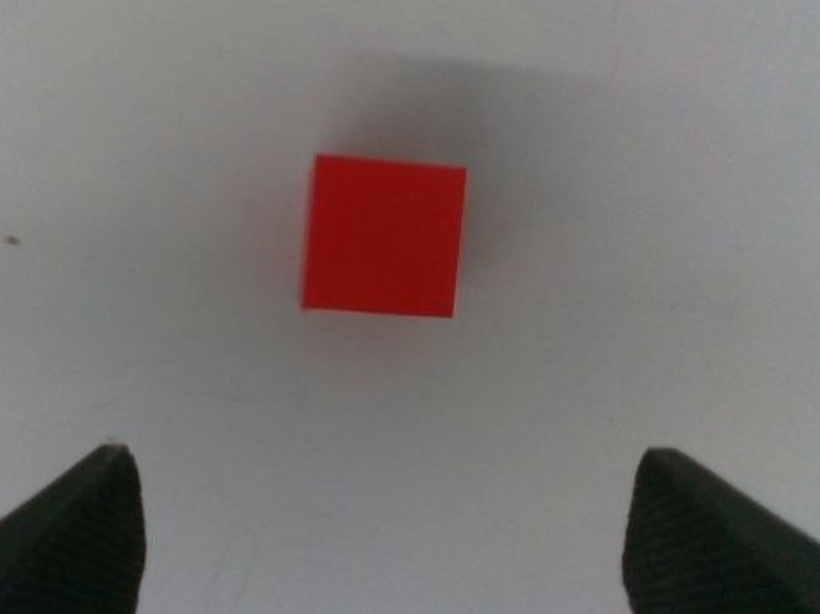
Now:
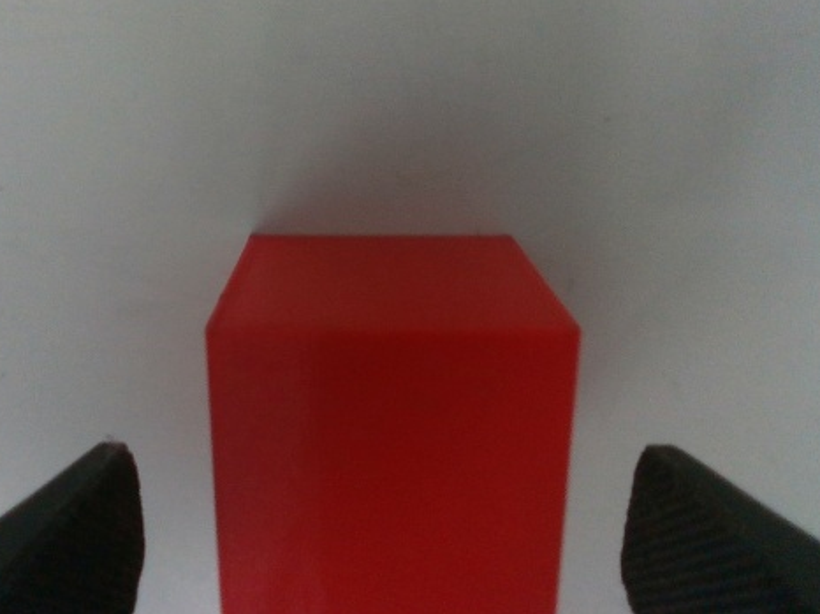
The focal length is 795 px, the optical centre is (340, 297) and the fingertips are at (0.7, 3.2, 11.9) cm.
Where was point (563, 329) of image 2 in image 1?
[457, 168]
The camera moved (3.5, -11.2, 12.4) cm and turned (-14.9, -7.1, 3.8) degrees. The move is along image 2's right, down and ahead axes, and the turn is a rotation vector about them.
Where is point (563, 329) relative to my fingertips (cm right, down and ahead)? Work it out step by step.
In image 1: (457, 168)
Lens distortion: small
Corrected for the turn = (457, 168) rotated by (14.9, 7.1, -3.8) degrees = (558, -78)
Parallax in y = -78 - 329 = -407 px
Pixels from centre = -78 - 297 = -375 px
Depth = (focal length * move down - pixels from centre * move ahead) / parallax = (795 * (-11.2) - (-375) * 12.4) / (-407) = (-8904 - (-4650)) / (-407) = -4254 / (-407) = 10.5 cm
Right of the camera = (x - centre x) * depth / focal length = (563 - 340) * 10.5 / 795 = 2.9 cm
Down from the camera = (y - centre y) * depth / focal length = (329 - 297) * 10.5 / 795 = 0.4 cm
Offset = (right, down, depth) - fingertips = (2.9, 0.4, 10.5) - (0.7, 3.2, 11.9) = (2.2, -2.8, -1.4) cm
Between the fingers? no
